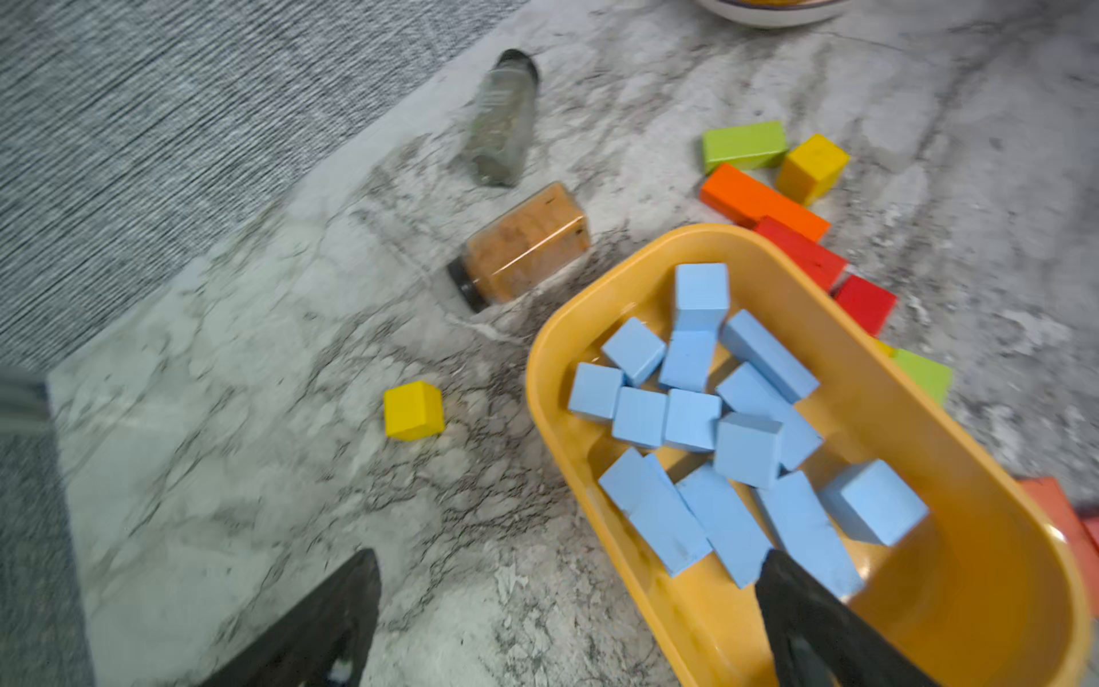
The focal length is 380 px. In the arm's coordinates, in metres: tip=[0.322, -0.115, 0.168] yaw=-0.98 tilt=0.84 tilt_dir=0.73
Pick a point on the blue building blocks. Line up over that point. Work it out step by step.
Blue building blocks: pixel (714, 416)
Where the gripper would land: (594, 537)
Error right in the image ≈ 0.070 m
Error up in the image ≈ 0.060 m
Image right, in the arm's axes = (cos(yaw), sin(yaw)) = (cos(-0.98), sin(-0.98)) = (0.557, -0.830)
Image up, in the arm's axes = (-sin(yaw), cos(yaw)) = (0.830, 0.557)
Move = error right × image right + error up × image up = 0.070 × (0.557, -0.830) + 0.060 × (0.830, 0.557) = (0.089, -0.025) m
Target = tip + move = (0.322, -0.115) + (0.089, -0.025) = (0.411, -0.140) m
Distance to move = √(0.089² + (-0.025)²) = 0.092 m
Lined up before moving (within 0.02 m)? 0.092 ≥ 0.02, so no
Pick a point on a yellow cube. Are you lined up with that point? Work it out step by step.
Yellow cube: pixel (413, 410)
Where the gripper would land: (594, 537)
Error right in the image ≈ -0.122 m
Error up in the image ≈ 0.070 m
Image right, in the arm's axes = (cos(yaw), sin(yaw)) = (cos(-0.98), sin(-0.98)) = (0.557, -0.830)
Image up, in the arm's axes = (-sin(yaw), cos(yaw)) = (0.830, 0.557)
Move = error right × image right + error up × image up = -0.122 × (0.557, -0.830) + 0.070 × (0.830, 0.557) = (-0.010, 0.140) m
Target = tip + move = (0.322, -0.115) + (-0.010, 0.140) = (0.312, 0.025) m
Distance to move = √((-0.010)² + 0.140²) = 0.140 m
Lined up (within 0.02 m)? 0.140 ≥ 0.02, so no
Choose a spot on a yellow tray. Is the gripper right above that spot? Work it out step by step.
Yellow tray: pixel (980, 593)
Where the gripper would land: (594, 537)
Error right in the image ≈ 0.180 m
Error up in the image ≈ -0.023 m
Image right, in the arm's axes = (cos(yaw), sin(yaw)) = (cos(-0.98), sin(-0.98)) = (0.557, -0.830)
Image up, in the arm's axes = (-sin(yaw), cos(yaw)) = (0.830, 0.557)
Move = error right × image right + error up × image up = 0.180 × (0.557, -0.830) + (-0.023) × (0.830, 0.557) = (0.081, -0.162) m
Target = tip + move = (0.322, -0.115) + (0.081, -0.162) = (0.403, -0.277) m
Distance to move = √(0.081² + (-0.162)²) = 0.181 m
Lined up (within 0.02 m)? 0.181 ≥ 0.02, so no
